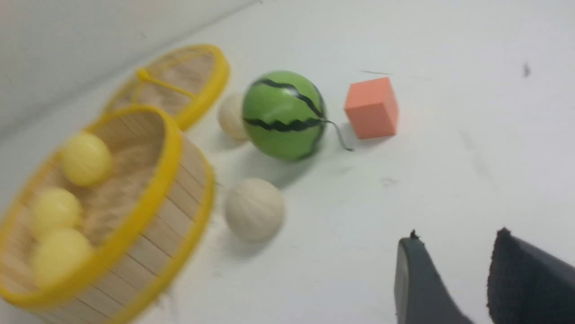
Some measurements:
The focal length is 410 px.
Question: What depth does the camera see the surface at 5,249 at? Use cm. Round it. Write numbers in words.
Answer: Forty-one centimetres

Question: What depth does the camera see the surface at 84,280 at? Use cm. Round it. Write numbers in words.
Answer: Thirty-two centimetres

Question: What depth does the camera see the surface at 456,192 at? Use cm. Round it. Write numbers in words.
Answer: Twenty-eight centimetres

